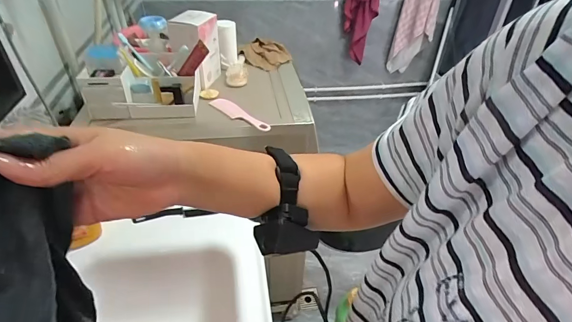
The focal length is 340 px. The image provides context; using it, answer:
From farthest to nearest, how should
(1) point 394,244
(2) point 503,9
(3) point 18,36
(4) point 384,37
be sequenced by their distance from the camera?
(4) point 384,37 > (2) point 503,9 > (3) point 18,36 > (1) point 394,244

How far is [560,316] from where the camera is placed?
15.7cm

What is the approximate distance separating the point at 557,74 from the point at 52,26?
1093 mm

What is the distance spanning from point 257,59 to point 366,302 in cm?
94.3

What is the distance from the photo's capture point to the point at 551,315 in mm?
160

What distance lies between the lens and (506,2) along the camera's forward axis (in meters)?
1.763

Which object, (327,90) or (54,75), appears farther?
(327,90)

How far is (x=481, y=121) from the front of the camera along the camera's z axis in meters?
0.219

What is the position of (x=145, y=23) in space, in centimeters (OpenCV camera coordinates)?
(-35.7, -34.8, 86.0)

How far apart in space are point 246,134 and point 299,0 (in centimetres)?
117.2

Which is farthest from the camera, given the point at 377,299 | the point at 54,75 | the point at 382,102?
the point at 382,102

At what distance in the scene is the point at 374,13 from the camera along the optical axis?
1.983 metres

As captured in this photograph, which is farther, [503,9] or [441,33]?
[441,33]

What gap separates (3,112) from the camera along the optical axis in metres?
0.590

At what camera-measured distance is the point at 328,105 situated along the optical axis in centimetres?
235.6

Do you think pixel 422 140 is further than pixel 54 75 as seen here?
No

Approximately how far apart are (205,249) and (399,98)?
213.6 cm

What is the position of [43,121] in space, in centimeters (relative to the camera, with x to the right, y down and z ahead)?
(-52.3, -8.5, 73.0)

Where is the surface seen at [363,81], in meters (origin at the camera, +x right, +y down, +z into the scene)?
(0.531, -0.547, 2.331)

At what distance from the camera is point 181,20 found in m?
0.861

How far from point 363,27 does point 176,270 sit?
1.798 metres

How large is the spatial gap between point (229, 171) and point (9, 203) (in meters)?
0.154

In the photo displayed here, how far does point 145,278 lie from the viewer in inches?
27.28
